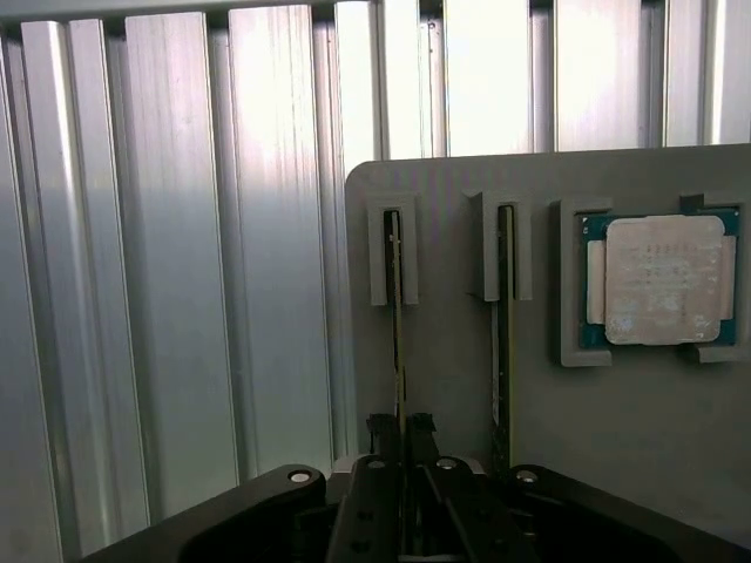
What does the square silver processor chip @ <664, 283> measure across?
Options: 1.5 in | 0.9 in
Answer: 1.5 in
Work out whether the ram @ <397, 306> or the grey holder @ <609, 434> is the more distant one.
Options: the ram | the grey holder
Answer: the grey holder
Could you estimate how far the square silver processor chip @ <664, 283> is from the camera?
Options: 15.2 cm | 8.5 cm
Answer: 15.2 cm
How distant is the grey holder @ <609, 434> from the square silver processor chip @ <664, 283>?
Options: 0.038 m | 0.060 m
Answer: 0.060 m
